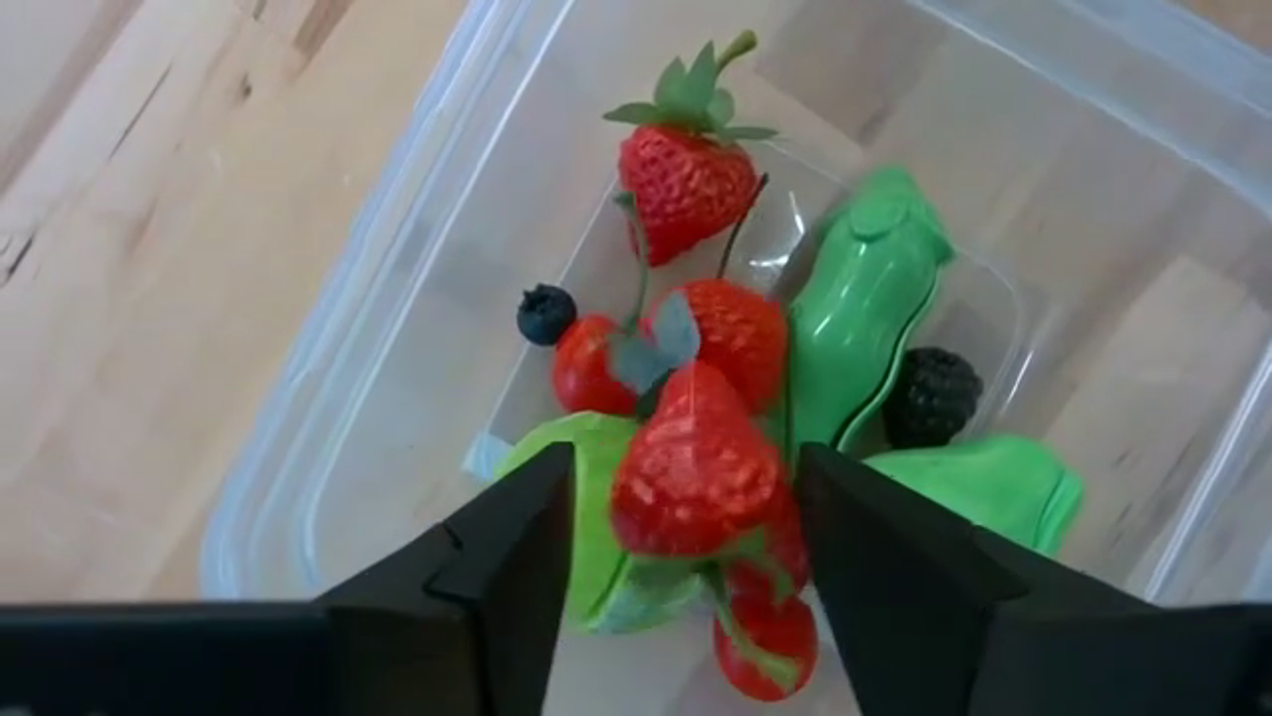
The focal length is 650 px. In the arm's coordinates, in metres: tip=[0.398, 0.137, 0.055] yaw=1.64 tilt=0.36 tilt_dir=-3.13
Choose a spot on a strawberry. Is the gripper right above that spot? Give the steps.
Strawberry: pixel (694, 468)
Spot straight below the gripper: (700, 476)
Offset right in the image: about -0.002 m
Offset up in the image: about 0.002 m
Image right, in the arm's axes = (cos(yaw), sin(yaw)) = (cos(1.64), sin(1.64)) = (-0.069, 0.998)
Image up, in the arm's axes = (-sin(yaw), cos(yaw)) = (-0.998, -0.069)
Move = offset right * image right + offset up * image up = -0.002 * (-0.069, 0.998) + 0.002 * (-0.998, -0.069) = (-0.002, -0.002) m
New position = tip + move = (0.398, 0.137) + (-0.002, -0.002) = (0.396, 0.135) m
Length of the move = sqrt((-0.002)^2 + (-0.002)^2) = 0.003 m
Lined up (within 0.02 m)? 0.003 < 0.02, so yes
